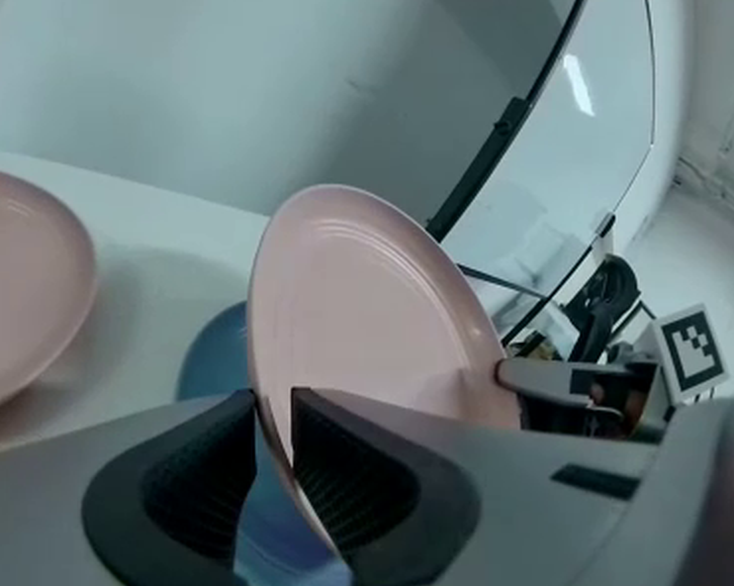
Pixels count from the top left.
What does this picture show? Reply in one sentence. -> A gripper with black fingertips holds a plate tilted up on its edge above a pale surface, with other plates nearby and a second gripper touching its side.
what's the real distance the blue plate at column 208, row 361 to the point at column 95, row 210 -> 22.5cm
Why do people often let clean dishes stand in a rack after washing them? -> So they can drip dry
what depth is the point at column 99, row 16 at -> 21.0cm
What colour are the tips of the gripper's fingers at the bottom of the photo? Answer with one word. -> Black
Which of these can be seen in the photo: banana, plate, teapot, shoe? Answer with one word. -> Plate
